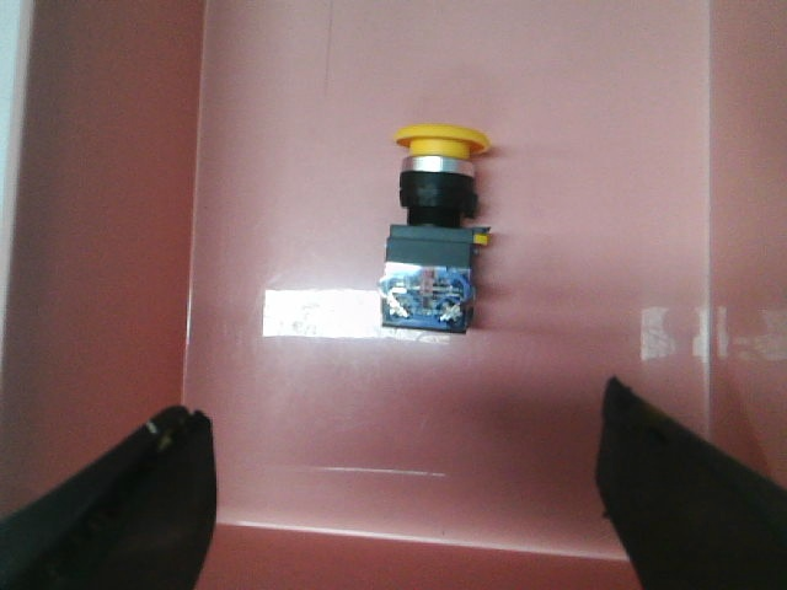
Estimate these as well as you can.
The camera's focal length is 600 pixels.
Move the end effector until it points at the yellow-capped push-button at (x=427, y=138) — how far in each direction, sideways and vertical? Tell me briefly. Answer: Roughly 0.011 m right and 0.040 m up.
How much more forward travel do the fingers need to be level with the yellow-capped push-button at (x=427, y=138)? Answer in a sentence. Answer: That'd be 0.143 m.
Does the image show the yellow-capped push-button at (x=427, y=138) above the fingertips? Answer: Yes.
